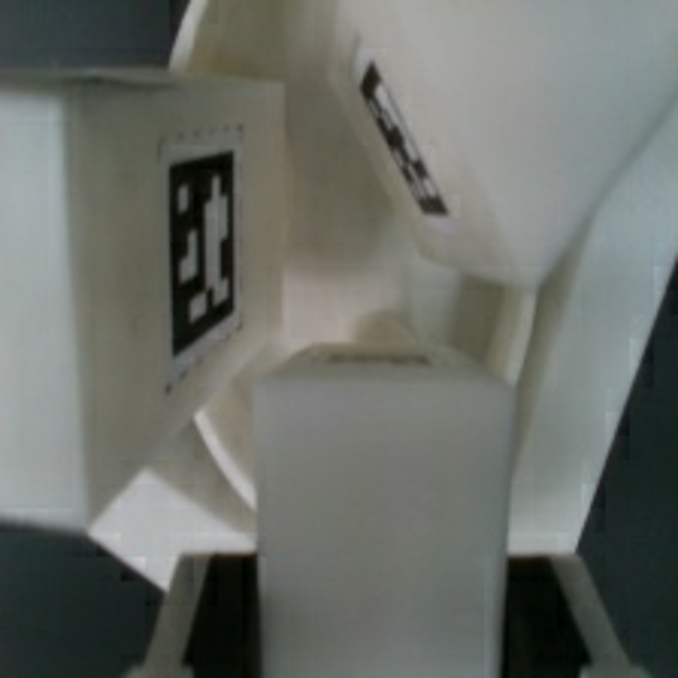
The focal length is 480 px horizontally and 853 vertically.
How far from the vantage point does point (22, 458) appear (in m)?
0.077

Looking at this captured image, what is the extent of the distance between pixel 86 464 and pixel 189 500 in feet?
0.238

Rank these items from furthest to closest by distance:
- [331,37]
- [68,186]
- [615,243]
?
[331,37] > [615,243] > [68,186]

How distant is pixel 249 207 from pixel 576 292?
83mm

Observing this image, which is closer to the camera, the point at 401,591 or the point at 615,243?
the point at 401,591

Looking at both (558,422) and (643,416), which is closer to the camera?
(558,422)

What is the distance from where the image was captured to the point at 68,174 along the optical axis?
0.071 m

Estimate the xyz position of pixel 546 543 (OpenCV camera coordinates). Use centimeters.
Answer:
(5.6, 3.3, 13.2)

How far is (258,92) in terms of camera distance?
0.403 feet

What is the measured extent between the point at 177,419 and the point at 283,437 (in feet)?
0.120

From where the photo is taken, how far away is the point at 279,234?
0.457 ft

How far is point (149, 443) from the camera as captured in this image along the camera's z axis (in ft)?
0.299

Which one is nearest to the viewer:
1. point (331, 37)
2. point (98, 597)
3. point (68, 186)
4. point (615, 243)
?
point (68, 186)

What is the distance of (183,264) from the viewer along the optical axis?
0.320 feet

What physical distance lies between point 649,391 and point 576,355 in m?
0.048

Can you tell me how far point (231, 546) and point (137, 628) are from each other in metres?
0.072

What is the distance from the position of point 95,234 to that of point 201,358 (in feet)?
0.110

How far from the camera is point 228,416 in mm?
146

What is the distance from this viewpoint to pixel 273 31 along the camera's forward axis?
14.7 cm

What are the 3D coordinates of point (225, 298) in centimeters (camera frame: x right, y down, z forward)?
(-2.8, -0.5, 11.4)

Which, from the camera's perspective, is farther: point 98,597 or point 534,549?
point 98,597

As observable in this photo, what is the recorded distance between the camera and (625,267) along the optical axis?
0.385ft

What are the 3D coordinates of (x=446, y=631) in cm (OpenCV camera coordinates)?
(1.6, 2.6, 7.5)
